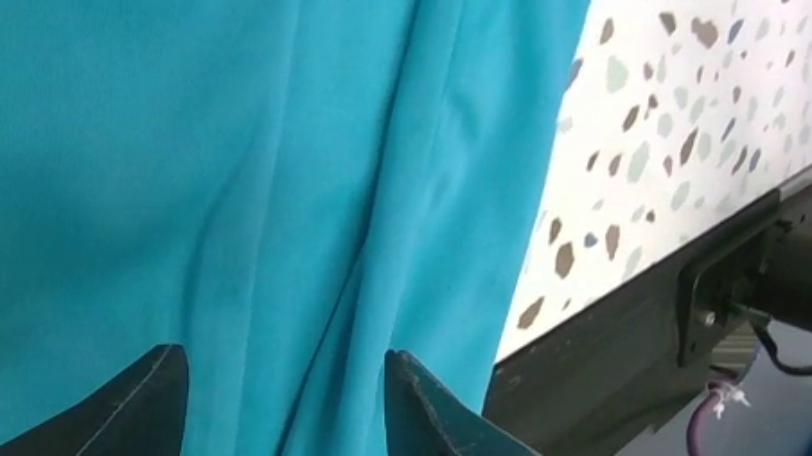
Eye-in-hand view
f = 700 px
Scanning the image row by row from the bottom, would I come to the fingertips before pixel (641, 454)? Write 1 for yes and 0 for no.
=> 0
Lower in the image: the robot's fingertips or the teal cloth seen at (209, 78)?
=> the robot's fingertips
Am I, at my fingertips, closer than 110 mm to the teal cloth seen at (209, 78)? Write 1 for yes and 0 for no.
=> 1
